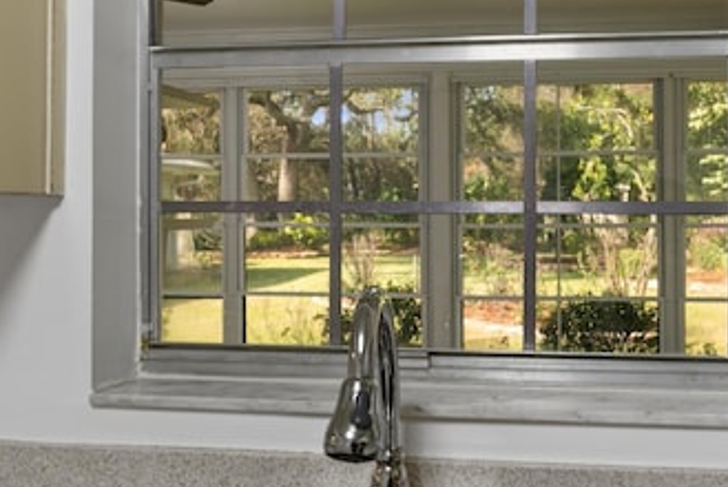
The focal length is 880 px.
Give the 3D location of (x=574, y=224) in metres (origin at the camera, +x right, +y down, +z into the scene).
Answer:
(0.36, -0.03, 1.49)

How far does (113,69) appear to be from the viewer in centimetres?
142

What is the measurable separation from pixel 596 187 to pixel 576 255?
125 mm

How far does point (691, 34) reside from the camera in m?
1.30

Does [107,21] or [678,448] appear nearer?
[678,448]

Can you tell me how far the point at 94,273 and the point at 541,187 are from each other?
718 millimetres

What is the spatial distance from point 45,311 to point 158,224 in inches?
9.1

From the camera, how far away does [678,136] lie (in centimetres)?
142

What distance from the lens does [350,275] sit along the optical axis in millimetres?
1626

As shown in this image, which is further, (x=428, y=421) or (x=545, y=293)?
(x=545, y=293)

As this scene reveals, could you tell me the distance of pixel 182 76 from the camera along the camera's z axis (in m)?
1.57

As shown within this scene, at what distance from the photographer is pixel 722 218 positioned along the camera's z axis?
1352mm

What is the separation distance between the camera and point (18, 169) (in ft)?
4.24

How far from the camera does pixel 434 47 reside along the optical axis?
1393mm

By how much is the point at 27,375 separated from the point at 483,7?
925mm

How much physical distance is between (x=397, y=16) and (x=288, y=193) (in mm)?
369

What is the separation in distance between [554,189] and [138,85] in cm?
72

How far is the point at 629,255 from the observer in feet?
4.82

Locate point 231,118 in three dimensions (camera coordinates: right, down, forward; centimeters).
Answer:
(-23, -22, 161)

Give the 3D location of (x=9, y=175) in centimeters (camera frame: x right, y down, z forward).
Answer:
(-48, -9, 128)

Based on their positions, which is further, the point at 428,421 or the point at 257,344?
the point at 257,344
